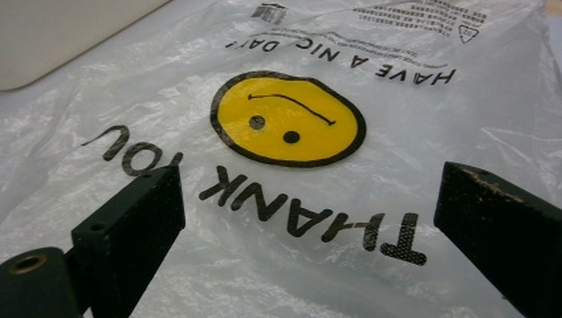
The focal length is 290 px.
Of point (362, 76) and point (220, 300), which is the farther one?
point (362, 76)

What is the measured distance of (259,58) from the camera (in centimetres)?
28.2

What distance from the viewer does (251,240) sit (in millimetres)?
160

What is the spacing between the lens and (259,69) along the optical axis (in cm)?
26.9

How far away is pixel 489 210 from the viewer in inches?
2.92

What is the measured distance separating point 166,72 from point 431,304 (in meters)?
0.285

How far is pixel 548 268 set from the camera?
0.062 meters

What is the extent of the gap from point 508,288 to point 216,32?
340mm

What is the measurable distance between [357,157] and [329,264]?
76mm

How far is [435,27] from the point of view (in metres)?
0.261

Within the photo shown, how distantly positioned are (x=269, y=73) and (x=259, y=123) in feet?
0.213

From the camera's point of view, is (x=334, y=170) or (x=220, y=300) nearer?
(x=220, y=300)

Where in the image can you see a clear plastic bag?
(285,133)

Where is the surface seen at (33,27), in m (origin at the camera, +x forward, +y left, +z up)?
(0.258, 0.222, 0.119)

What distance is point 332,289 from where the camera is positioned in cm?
14.0

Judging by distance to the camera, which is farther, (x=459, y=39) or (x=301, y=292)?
(x=459, y=39)

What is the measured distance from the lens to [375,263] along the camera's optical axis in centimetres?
14.6

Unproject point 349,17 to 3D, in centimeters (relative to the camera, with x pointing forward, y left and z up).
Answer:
(28.9, -6.9, 14.2)
